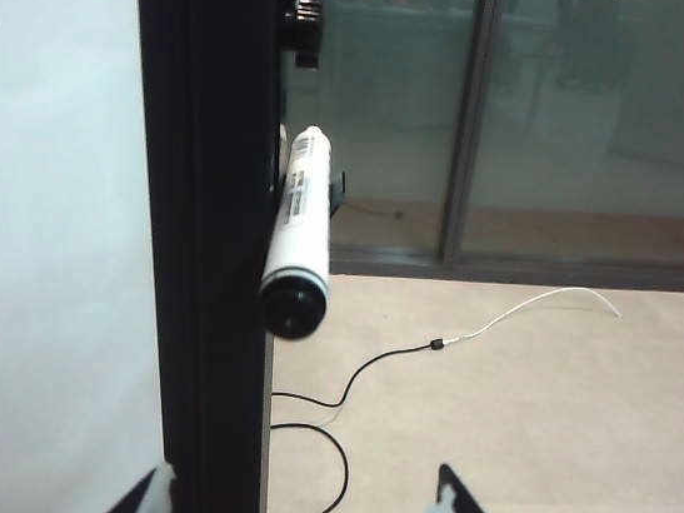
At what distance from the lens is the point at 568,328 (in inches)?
64.20

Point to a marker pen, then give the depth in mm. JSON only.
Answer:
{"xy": [296, 234], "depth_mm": 138}

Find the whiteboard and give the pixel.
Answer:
[46, 203]

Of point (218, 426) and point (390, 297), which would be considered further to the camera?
point (390, 297)

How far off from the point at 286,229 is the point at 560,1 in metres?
1.605

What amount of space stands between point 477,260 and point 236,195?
173.9 centimetres

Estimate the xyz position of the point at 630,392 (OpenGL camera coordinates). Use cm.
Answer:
(72.0, -33.8, -140.5)

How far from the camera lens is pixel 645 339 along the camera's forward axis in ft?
5.294

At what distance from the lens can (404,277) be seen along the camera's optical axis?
5.970 ft

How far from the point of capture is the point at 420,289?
1761 mm

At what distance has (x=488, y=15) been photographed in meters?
1.475

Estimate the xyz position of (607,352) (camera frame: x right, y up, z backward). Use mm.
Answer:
(727, -262, -1546)

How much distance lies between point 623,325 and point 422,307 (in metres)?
0.597

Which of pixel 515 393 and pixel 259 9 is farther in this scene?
pixel 515 393

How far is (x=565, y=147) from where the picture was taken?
1667 mm

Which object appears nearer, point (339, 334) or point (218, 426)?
point (218, 426)

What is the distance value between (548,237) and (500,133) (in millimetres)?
394

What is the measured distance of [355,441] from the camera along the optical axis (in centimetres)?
123.4

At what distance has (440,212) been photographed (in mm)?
1765
